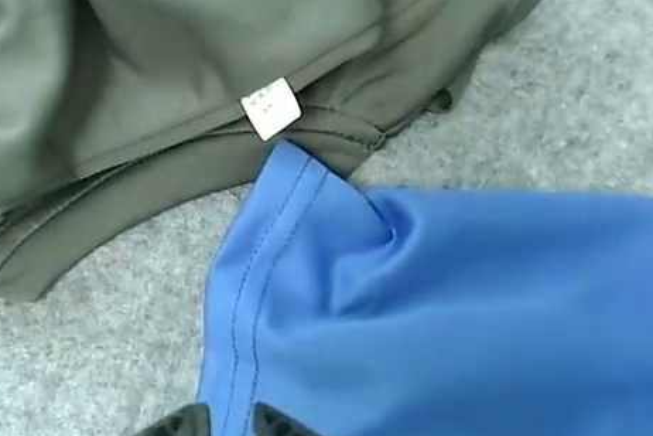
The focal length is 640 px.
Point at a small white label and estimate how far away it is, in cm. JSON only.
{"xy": [269, 106], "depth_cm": 17.5}
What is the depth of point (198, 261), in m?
0.198
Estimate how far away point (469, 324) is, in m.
0.187
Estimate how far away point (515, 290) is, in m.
0.189
